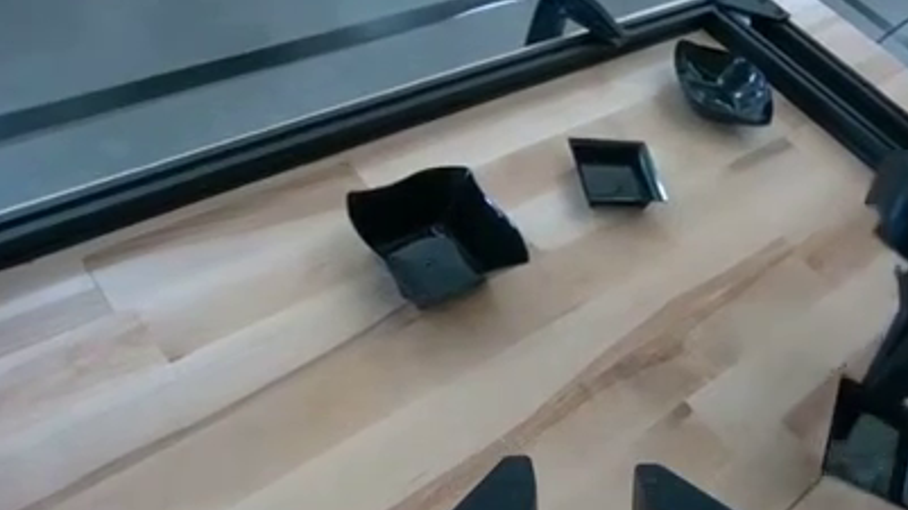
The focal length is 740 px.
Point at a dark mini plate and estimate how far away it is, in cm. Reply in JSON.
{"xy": [614, 162], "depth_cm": 54.2}
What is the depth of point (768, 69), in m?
0.665
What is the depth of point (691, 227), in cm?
53.4
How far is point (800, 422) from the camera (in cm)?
45.9
